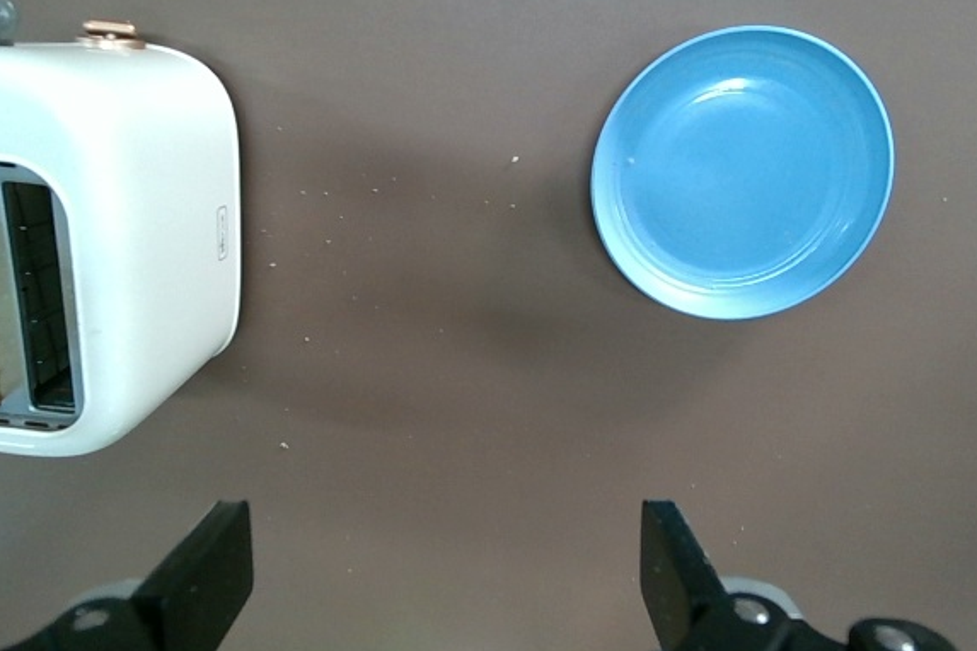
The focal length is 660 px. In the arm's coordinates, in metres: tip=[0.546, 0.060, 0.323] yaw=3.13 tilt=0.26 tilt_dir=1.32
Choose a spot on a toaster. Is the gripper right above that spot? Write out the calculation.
Toaster: pixel (92, 147)
Spot straight below the gripper: (502, 197)
Gap right in the picture ≈ -0.191 m
Gap up in the picture ≈ 0.066 m
Picture right, in the arm's axes = (cos(yaw), sin(yaw)) = (cos(3.13), sin(3.13)) = (-1.000, 0.012)
Picture up, in the arm's axes = (-sin(yaw), cos(yaw)) = (-0.012, -1.000)
Move = gap right × picture right + gap up × picture up = -0.191 × (-1.000, 0.012) + 0.066 × (-0.012, -1.000) = (0.190, -0.068) m
Goal = tip + move = (0.546, 0.060) + (0.190, -0.068) = (0.736, -0.008) m
Distance to move = √(0.190² + (-0.068)²) = 0.202 m
Lined up (within 0.02 m)? 0.202 ≥ 0.02, so no
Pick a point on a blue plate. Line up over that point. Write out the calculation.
Blue plate: pixel (744, 171)
Spot straight below the gripper: (502, 197)
Gap right in the picture ≈ 0.168 m
Gap up in the picture ≈ 0.019 m
Picture right, in the arm's axes = (cos(yaw), sin(yaw)) = (cos(3.13), sin(3.13)) = (-1.000, 0.012)
Picture up, in the arm's axes = (-sin(yaw), cos(yaw)) = (-0.012, -1.000)
Move = gap right × picture right + gap up × picture up = 0.168 × (-1.000, 0.012) + 0.019 × (-0.012, -1.000) = (-0.168, -0.017) m
Goal = tip + move = (0.546, 0.060) + (-0.168, -0.017) = (0.378, 0.043) m
Distance to move = √((-0.168)² + (-0.017)²) = 0.169 m
Lined up before the move (within 0.02 m)? 0.169 ≥ 0.02, so no
